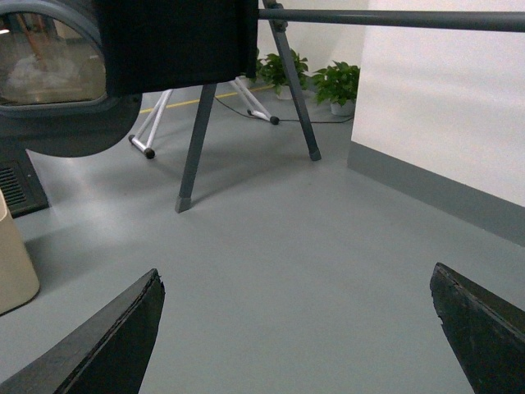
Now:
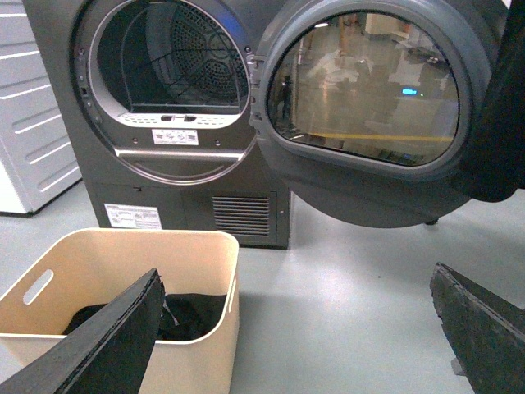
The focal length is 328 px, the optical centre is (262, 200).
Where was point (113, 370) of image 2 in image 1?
on the gripper
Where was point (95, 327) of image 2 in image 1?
on the gripper
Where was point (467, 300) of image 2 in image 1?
on the gripper
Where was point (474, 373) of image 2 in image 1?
on the gripper
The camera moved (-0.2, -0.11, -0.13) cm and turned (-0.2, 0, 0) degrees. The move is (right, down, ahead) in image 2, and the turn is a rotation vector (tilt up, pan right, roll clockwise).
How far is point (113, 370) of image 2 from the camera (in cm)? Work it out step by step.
Match in image 1: it moves with the camera, so can't triangulate
Depth by eye ≈ 7.3 cm
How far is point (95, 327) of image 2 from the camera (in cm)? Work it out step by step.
Match in image 1: it moves with the camera, so can't triangulate
Depth by eye ≈ 7.6 cm
